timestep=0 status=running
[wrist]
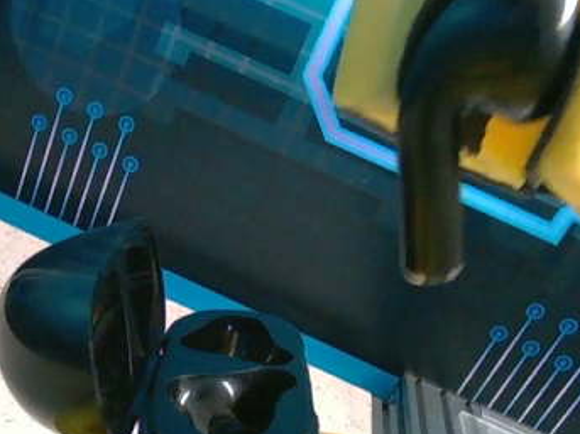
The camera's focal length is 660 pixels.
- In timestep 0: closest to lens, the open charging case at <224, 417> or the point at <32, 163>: the open charging case at <224, 417>
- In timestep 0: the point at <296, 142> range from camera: 26 inches
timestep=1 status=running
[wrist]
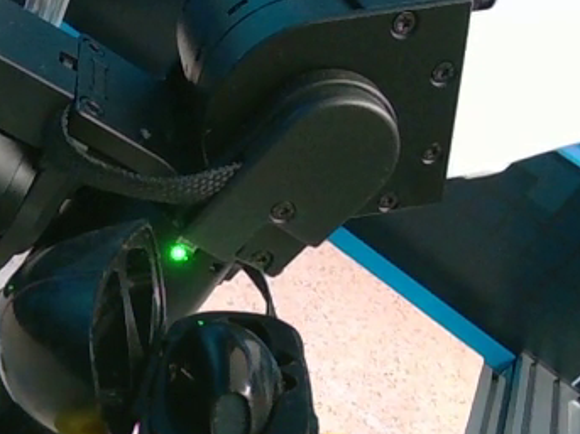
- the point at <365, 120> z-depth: 6 inches
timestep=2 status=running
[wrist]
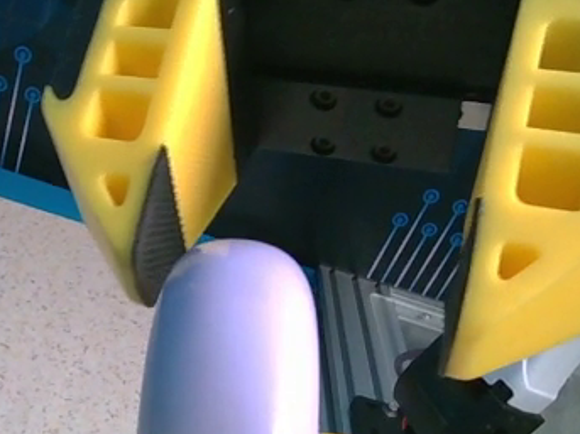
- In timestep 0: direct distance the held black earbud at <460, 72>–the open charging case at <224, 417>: 2 inches
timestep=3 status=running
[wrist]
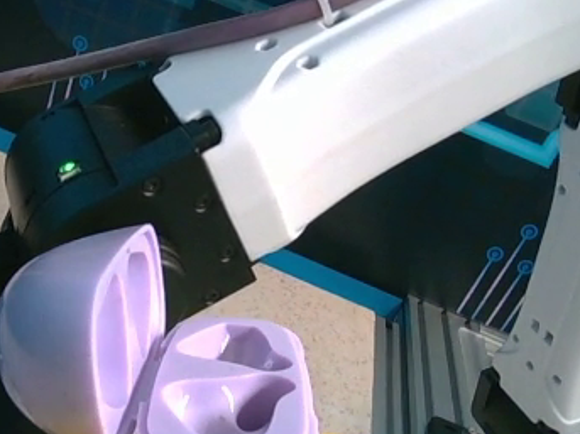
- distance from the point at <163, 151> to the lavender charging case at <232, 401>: 4 inches
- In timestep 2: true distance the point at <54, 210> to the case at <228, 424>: 26 inches
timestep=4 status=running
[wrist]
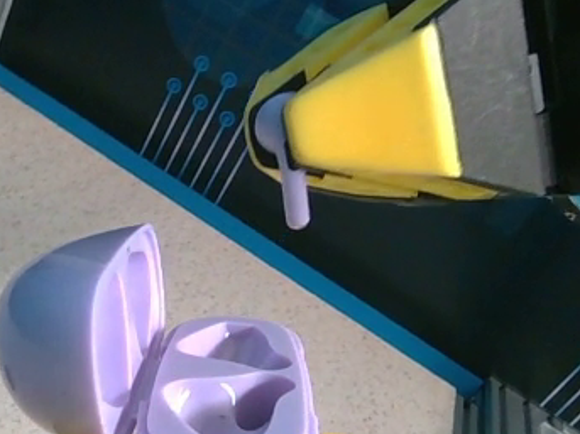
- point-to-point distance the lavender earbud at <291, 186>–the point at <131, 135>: 26 inches
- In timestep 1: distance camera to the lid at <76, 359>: 3 inches
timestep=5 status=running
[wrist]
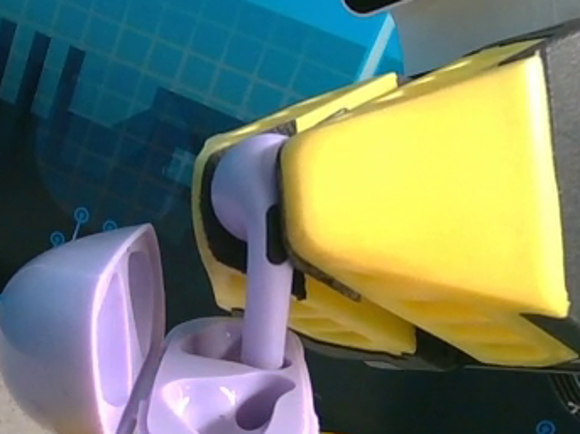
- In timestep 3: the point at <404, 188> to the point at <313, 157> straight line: 21 inches
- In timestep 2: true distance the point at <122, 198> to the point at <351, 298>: 26 inches
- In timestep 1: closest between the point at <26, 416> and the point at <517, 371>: the point at <26, 416>
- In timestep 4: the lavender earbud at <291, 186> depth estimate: 6 inches
